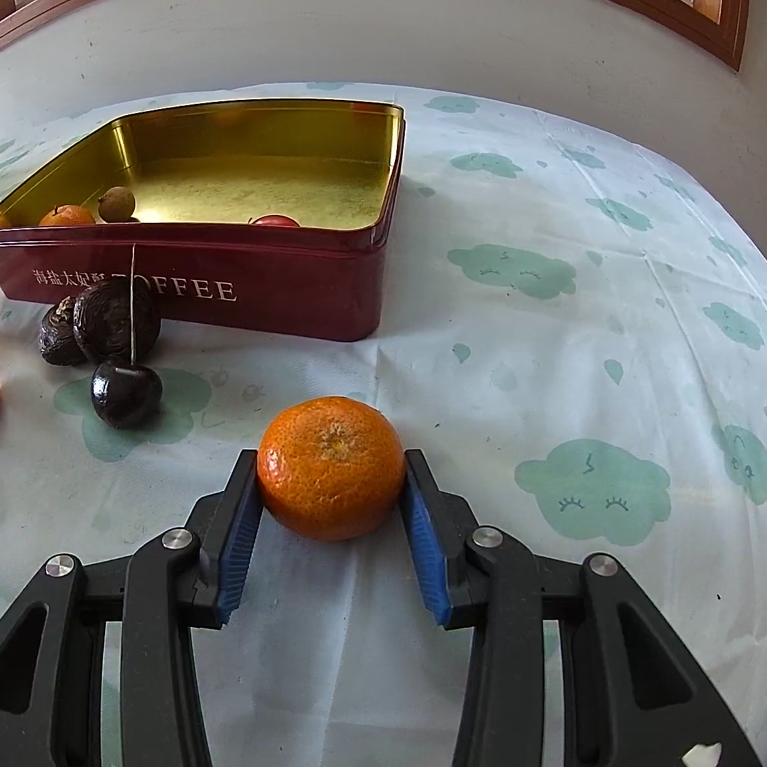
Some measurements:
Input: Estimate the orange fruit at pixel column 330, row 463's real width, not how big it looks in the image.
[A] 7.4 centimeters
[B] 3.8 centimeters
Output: [B] 3.8 centimeters
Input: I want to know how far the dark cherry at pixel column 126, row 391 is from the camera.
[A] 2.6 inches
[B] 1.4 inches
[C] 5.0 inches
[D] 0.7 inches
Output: [C] 5.0 inches
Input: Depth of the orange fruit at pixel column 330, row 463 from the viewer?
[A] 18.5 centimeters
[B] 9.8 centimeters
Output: [B] 9.8 centimeters
